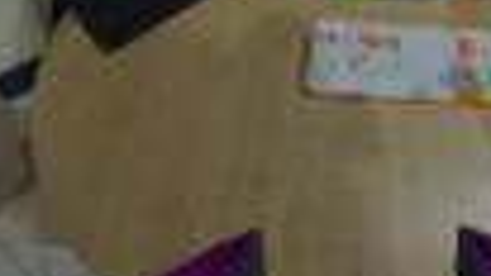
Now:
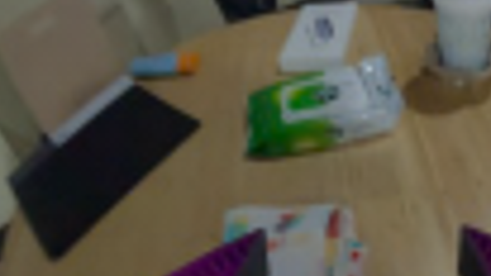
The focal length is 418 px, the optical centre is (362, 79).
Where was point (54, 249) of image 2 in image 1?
[109, 43]
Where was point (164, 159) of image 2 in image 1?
out of view
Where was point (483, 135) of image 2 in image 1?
out of view
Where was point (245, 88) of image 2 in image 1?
out of view
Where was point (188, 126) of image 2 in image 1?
out of view
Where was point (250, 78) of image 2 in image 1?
out of view
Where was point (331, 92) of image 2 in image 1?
out of view
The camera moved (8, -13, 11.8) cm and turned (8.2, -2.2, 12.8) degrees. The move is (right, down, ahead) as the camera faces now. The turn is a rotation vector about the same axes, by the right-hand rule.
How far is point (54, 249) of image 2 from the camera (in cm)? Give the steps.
In image 1: (109, 43)
Lens distortion: too large to triangulate
Depth by eye ≈ 40.6 cm
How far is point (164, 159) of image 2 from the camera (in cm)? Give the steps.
In image 1: out of view, so can't triangulate
Depth by eye ≈ 54.4 cm
